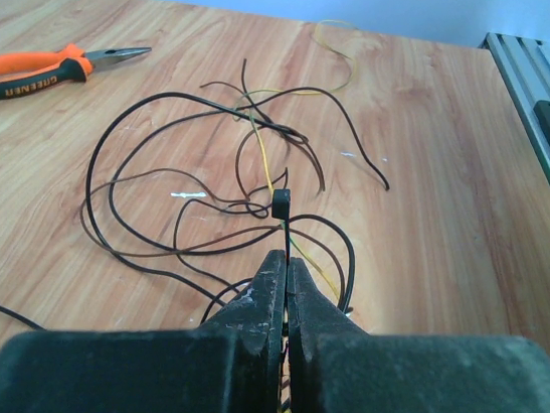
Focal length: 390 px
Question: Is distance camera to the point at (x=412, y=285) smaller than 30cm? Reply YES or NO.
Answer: YES

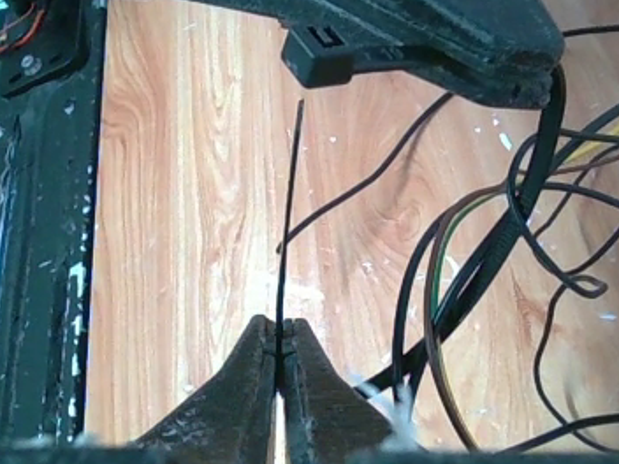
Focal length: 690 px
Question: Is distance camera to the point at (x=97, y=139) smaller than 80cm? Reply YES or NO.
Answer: YES

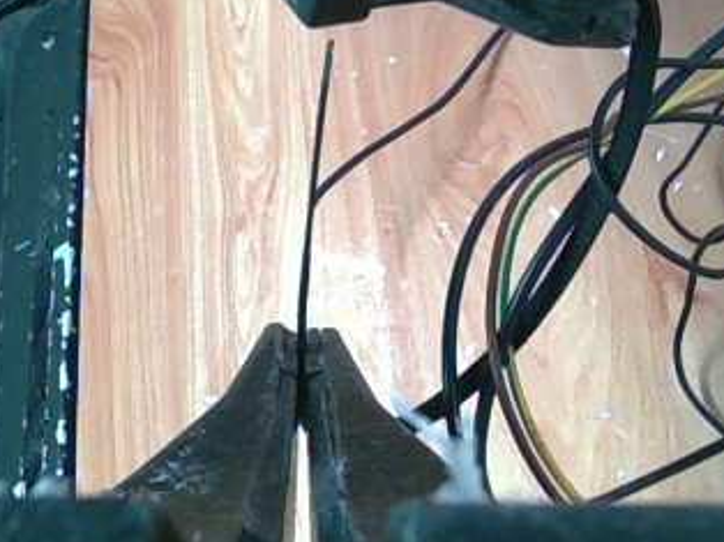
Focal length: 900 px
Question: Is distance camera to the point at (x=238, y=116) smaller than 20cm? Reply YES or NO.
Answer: NO

